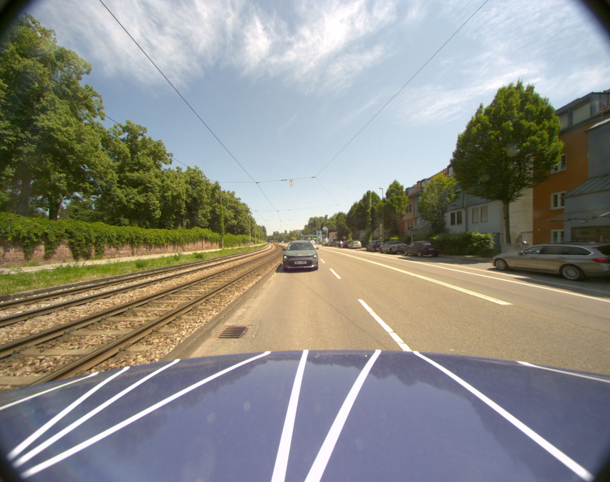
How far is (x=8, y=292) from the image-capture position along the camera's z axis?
6.13 metres

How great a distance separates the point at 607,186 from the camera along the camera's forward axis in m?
11.6

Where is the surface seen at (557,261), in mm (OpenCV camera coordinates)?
(10447, 732, 8896)

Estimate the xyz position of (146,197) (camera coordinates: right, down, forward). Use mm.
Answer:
(-18407, -5330, 24712)

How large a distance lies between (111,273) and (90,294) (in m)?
3.24

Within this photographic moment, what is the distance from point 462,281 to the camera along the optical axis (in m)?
8.53

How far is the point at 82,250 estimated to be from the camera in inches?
596

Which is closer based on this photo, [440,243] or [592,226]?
[592,226]

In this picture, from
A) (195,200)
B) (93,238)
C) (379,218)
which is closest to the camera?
(93,238)

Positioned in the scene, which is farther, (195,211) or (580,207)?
(195,211)

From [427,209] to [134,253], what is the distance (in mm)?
31683

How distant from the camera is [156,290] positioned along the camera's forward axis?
758cm

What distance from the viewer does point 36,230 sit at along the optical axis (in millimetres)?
12423

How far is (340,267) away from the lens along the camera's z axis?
1277 centimetres

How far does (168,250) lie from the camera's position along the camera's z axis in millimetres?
25377

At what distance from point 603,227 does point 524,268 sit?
6.02 meters

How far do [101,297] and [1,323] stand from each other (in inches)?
83.4

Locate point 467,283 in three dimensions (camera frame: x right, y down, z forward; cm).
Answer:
(604, 149, 803)

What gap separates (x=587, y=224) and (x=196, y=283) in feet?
67.3

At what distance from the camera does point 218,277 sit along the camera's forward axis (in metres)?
10.1

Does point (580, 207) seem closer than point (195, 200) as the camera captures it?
Yes

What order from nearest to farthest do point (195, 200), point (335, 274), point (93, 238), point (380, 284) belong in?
point (380, 284)
point (335, 274)
point (93, 238)
point (195, 200)

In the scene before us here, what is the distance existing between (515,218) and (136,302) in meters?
26.9
